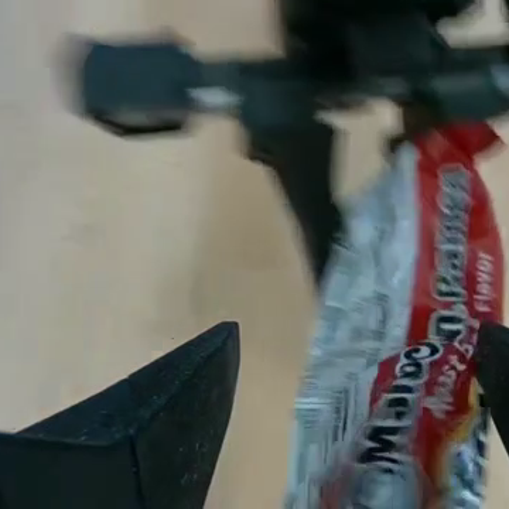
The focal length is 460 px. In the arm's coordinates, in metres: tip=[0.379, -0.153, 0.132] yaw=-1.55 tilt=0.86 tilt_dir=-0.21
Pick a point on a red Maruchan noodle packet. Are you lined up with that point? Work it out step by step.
Red Maruchan noodle packet: pixel (389, 409)
Where the gripper would land, going straight down: (330, 362)
Offset right in the picture ≈ 0.013 m
Offset up in the picture ≈ -0.014 m
Picture right, in the arm's axes = (cos(yaw), sin(yaw)) = (cos(-1.55), sin(-1.55)) = (0.021, -1.000)
Picture up, in the arm's axes = (-sin(yaw), cos(yaw)) = (1.000, 0.021)
Move = offset right * picture right + offset up * picture up = 0.013 * (0.021, -1.000) + (-0.014) * (1.000, 0.021) = (-0.014, -0.013) m
New position = tip + move = (0.379, -0.153) + (-0.014, -0.013) = (0.365, -0.166) m
Length of the move = sqrt((-0.014)^2 + (-0.013)^2) = 0.019 m
Lined up (within 0.02 m)? 0.019 < 0.02, so yes
